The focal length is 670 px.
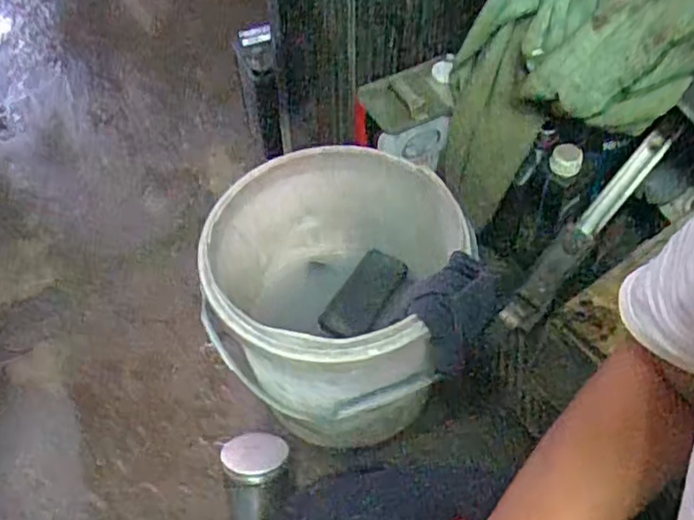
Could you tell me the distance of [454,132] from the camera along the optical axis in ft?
2.945

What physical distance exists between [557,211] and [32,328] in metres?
0.790

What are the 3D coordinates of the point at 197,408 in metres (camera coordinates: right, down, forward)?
(-0.210, 0.210, 0.952)

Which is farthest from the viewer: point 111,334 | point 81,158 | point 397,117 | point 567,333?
point 81,158

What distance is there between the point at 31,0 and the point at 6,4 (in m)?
0.050

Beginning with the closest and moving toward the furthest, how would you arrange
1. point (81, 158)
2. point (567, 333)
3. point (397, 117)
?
point (567, 333), point (397, 117), point (81, 158)

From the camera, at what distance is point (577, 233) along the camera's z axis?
0.925m

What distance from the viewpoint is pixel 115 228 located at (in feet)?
3.567

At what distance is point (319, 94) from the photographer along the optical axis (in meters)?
1.149

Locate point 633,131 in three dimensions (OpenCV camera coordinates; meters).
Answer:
(0.338, -0.152, 0.778)

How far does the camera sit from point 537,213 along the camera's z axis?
915mm

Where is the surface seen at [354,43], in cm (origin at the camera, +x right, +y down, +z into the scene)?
(1.1, -33.3, 103.0)

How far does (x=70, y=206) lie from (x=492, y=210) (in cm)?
68.4

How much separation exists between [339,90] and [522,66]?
44.1cm

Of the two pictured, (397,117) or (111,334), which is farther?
(111,334)

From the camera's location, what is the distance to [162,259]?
3.560 feet

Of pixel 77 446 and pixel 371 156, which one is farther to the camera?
pixel 77 446

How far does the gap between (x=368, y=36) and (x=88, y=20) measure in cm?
60.8

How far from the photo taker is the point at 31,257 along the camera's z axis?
1.066m

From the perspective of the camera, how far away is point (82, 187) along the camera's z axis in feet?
3.997

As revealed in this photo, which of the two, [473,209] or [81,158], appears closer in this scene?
[473,209]

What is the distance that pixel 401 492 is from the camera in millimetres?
882

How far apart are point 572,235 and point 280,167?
0.424m
